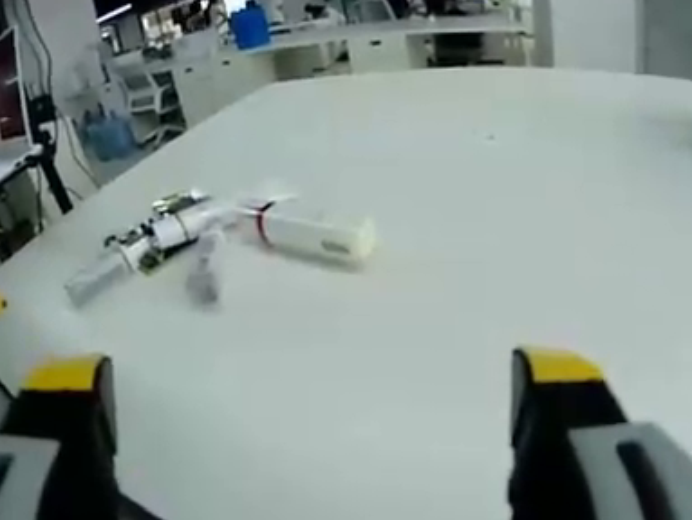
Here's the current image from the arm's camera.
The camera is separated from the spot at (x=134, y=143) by 121.0 inches.
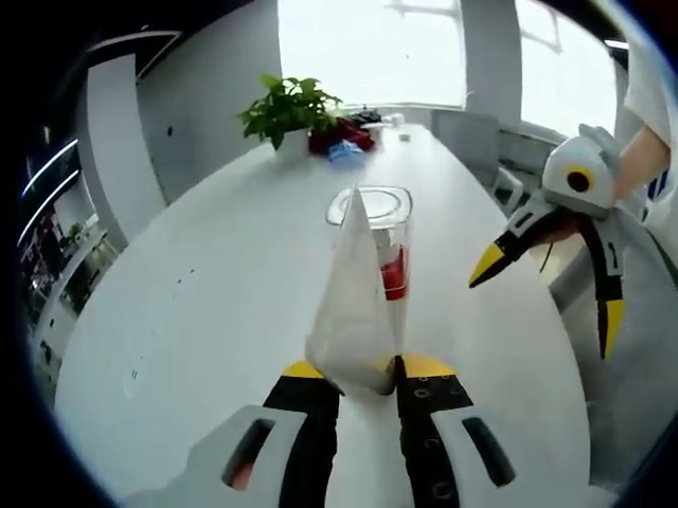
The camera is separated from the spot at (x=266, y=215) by 18.0 inches.
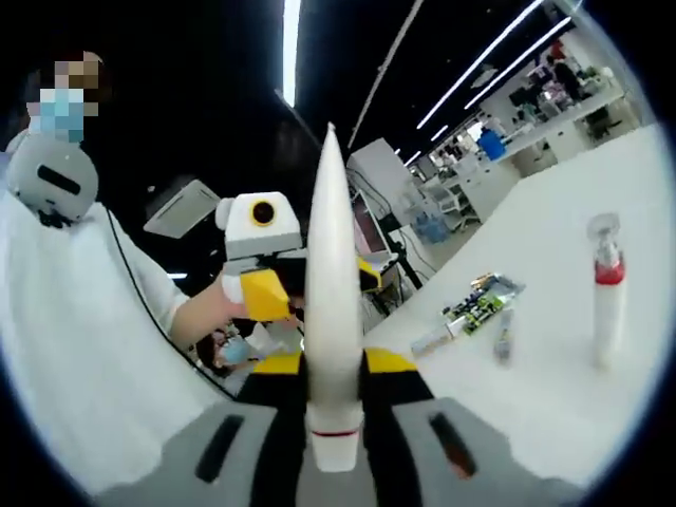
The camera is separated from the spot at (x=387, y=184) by 180.2 inches.
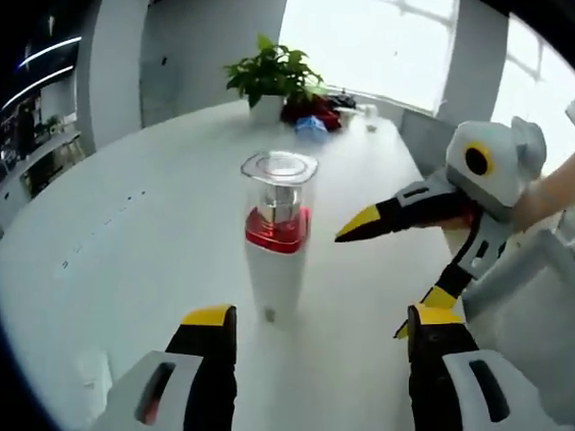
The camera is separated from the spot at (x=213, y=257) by 10.7 inches.
